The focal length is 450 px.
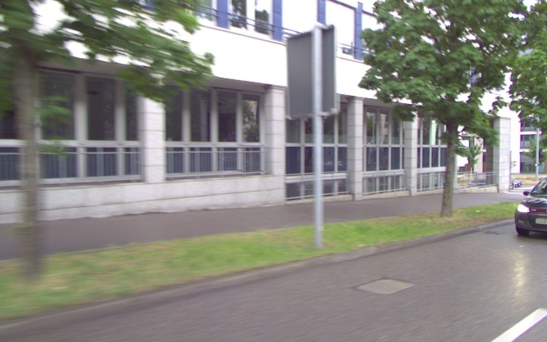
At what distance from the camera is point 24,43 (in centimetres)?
484

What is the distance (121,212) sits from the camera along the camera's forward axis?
11.3 m

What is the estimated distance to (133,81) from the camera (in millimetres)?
6605

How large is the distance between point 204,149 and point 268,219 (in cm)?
516

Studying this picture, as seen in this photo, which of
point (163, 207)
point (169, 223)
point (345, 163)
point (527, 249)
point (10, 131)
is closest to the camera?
point (527, 249)

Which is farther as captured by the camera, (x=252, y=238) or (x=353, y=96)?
(x=353, y=96)

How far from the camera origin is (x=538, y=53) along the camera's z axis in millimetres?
20613

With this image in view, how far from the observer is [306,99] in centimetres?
874

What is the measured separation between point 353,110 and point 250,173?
241 inches

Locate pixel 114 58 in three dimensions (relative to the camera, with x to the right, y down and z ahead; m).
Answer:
(-2.23, -1.51, 6.04)

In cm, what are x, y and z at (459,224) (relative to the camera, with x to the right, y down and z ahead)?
(474, 133, 1194)

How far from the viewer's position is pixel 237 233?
29.1ft

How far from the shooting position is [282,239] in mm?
8826

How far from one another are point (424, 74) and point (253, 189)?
20.4 feet

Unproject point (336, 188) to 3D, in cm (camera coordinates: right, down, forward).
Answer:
(297, 82, 2163)

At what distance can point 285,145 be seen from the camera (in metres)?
18.9

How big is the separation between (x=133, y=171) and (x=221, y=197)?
2.89m

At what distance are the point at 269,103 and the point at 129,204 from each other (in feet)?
20.6

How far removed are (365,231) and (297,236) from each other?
5.78 feet

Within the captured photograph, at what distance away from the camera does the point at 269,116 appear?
1557 centimetres

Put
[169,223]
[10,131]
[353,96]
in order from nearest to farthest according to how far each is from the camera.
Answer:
1. [169,223]
2. [10,131]
3. [353,96]

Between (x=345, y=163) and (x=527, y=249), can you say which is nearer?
(x=527, y=249)
